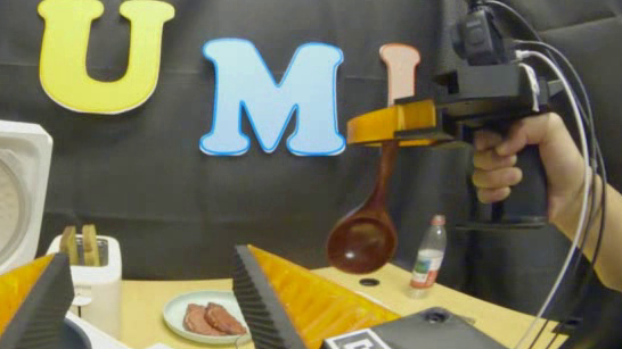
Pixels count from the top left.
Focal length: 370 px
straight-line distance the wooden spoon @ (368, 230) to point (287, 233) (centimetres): 66.2
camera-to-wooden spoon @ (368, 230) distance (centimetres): 33.5
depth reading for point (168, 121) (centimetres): 80.5
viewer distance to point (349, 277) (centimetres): 98.1
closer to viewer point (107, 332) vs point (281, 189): point (107, 332)
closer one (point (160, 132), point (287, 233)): point (160, 132)
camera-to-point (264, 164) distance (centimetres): 91.9
